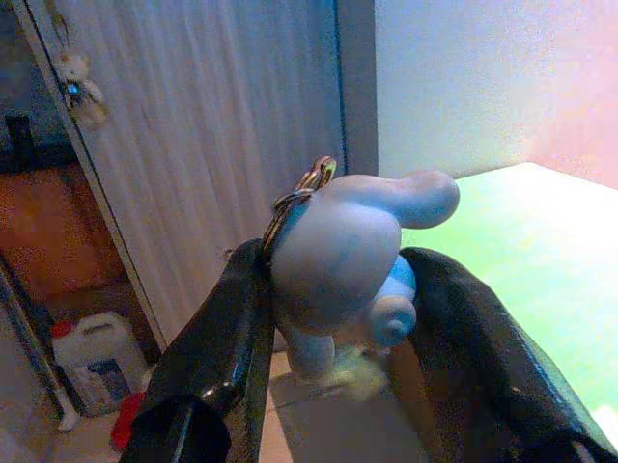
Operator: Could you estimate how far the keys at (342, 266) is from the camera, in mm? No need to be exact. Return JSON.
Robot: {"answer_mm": 77}
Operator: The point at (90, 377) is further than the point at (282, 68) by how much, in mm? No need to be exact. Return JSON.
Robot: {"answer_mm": 139}
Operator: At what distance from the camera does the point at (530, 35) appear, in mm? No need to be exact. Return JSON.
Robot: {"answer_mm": 738}
